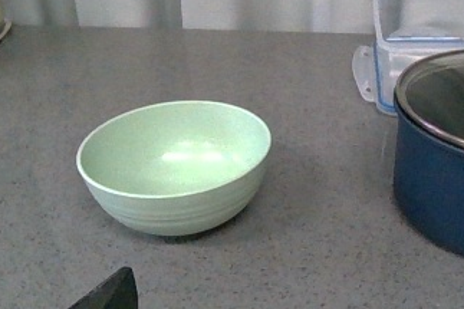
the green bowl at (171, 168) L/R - left
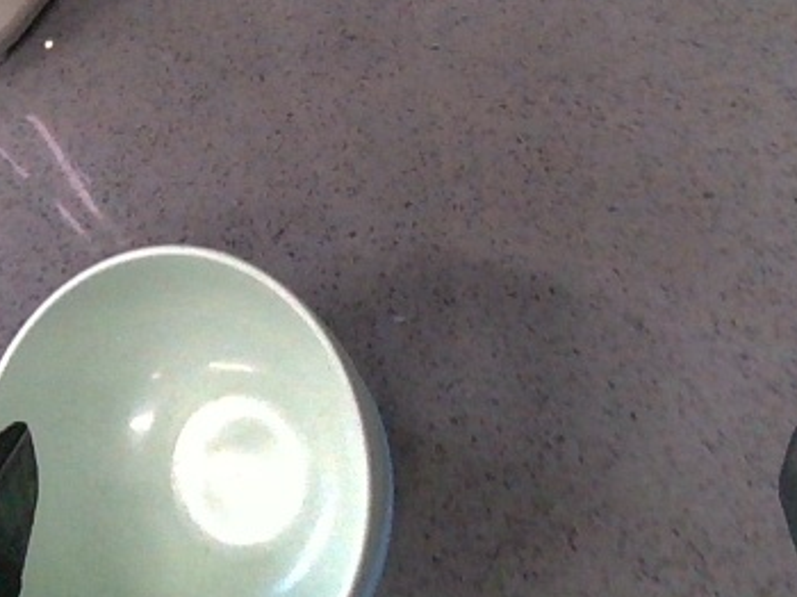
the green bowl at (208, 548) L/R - left
